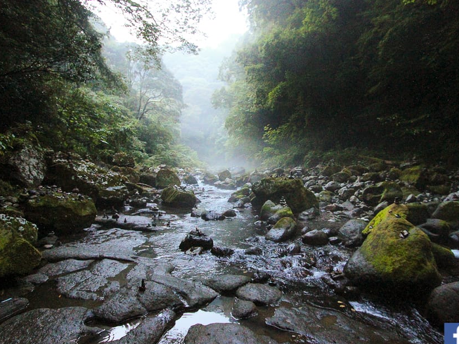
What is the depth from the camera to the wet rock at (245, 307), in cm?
200.6
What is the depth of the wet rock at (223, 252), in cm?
334.4
